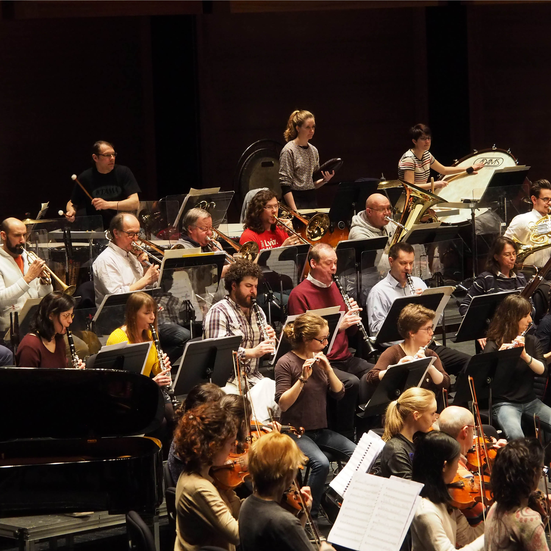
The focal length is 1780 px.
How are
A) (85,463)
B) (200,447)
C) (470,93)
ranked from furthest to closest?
(470,93) → (85,463) → (200,447)

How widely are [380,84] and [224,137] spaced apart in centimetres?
280

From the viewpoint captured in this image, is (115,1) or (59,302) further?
(115,1)

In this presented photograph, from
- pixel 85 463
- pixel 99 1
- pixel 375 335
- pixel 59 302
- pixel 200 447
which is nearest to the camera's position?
pixel 200 447

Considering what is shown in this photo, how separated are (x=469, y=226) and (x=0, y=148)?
7.11 m

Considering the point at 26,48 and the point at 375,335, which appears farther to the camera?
the point at 26,48

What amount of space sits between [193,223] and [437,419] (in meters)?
5.02

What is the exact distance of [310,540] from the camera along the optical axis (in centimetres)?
805

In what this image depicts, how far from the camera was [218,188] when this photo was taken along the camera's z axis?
15.4 m

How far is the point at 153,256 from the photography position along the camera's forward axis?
1252 centimetres

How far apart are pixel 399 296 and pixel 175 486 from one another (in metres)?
4.30

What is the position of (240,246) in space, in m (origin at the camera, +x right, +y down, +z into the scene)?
(-0.27, -0.22, 13.61)

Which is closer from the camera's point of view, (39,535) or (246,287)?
(39,535)

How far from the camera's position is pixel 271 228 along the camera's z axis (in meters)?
13.8

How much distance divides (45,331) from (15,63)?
10.7 m

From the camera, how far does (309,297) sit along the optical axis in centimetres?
1152

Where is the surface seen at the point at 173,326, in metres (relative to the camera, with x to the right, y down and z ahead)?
(-0.67, 0.34, 11.77)

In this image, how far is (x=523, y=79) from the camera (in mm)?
22625

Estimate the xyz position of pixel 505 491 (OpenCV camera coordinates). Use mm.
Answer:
(814, 763, 6281)

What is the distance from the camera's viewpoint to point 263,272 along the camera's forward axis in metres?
12.4

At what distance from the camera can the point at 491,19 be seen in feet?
73.5

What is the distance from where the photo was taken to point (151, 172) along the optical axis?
68.2 ft

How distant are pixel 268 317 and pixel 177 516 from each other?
223 inches
